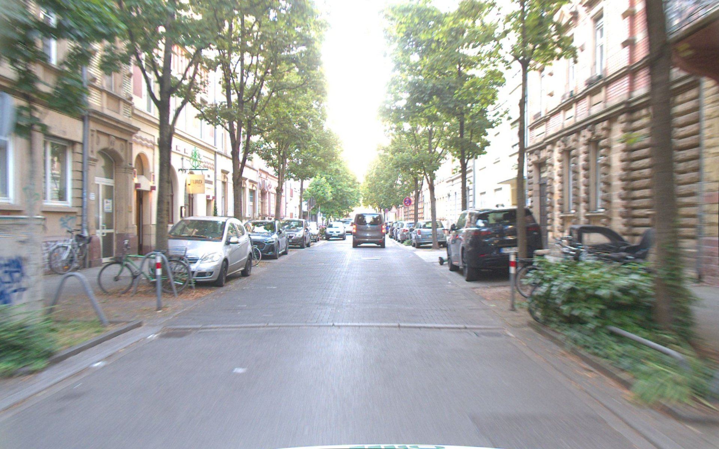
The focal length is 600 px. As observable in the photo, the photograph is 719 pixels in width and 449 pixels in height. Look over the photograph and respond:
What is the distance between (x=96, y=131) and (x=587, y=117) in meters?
14.6

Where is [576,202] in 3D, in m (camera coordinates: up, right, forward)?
(0.55, 6.80, 19.43)

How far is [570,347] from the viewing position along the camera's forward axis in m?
7.33

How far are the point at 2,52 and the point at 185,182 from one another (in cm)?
2011

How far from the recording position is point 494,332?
9031mm

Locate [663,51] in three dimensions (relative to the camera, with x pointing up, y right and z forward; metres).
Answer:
(1.73, 3.19, 6.47)

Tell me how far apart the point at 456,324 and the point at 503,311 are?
1.37 meters

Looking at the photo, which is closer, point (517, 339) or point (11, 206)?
point (517, 339)

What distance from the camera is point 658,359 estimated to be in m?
5.93

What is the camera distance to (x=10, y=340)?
630cm

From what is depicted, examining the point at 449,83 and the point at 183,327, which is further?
the point at 449,83

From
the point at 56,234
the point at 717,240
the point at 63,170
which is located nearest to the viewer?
the point at 717,240

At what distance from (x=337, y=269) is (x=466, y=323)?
9.90 m

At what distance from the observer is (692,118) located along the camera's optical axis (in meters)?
12.7

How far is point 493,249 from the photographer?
14.6 m

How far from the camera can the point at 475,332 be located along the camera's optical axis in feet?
29.6

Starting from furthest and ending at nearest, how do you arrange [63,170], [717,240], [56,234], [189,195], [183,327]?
1. [189,195]
2. [63,170]
3. [56,234]
4. [717,240]
5. [183,327]

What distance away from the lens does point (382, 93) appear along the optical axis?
70.3ft

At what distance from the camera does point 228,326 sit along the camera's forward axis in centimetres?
940

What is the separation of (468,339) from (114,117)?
14.7m

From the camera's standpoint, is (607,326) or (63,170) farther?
(63,170)

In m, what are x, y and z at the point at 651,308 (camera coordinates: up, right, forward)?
(-0.96, 3.30, 6.98)

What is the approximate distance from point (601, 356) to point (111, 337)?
20.6ft
